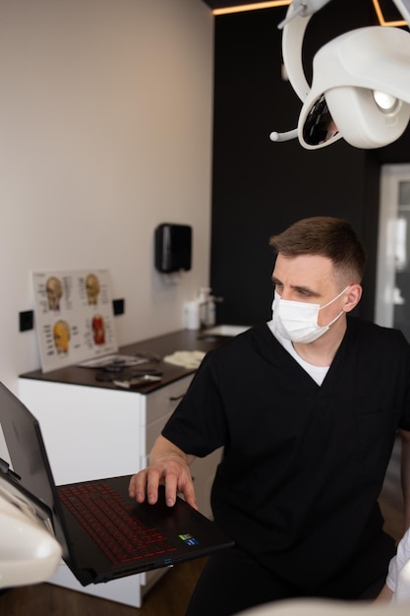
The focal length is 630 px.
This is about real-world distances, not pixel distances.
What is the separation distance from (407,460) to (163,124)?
264 centimetres

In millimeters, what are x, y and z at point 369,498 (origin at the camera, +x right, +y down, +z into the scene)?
(418, 484, 1596)

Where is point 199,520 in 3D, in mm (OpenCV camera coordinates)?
(-11, 399, 1182)

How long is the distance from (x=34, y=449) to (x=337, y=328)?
105cm

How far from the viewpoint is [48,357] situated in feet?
8.97

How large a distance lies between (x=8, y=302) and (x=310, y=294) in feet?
4.56

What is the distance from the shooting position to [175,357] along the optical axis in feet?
10.2

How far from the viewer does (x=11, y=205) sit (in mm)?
2533

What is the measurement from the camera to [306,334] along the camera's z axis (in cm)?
164

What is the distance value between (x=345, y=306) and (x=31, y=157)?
61.9 inches

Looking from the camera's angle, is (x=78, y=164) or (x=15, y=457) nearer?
(x=15, y=457)

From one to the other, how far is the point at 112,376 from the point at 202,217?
1.90m

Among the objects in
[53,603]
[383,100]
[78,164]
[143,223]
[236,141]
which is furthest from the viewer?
[236,141]

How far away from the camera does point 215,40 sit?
4.24 m

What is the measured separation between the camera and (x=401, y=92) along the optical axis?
2.57 feet

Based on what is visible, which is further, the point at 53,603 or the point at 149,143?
the point at 149,143

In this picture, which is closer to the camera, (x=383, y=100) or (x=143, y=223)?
(x=383, y=100)

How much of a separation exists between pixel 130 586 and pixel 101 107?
2.20 m

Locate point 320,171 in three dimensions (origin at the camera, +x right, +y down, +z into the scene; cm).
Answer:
(74, -88, 404)

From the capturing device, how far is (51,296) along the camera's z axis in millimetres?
2764

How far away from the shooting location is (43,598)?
2.52 meters

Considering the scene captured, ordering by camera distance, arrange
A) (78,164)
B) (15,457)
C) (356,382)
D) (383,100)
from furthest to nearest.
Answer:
(78,164) > (356,382) > (15,457) > (383,100)

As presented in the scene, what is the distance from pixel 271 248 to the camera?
4160mm
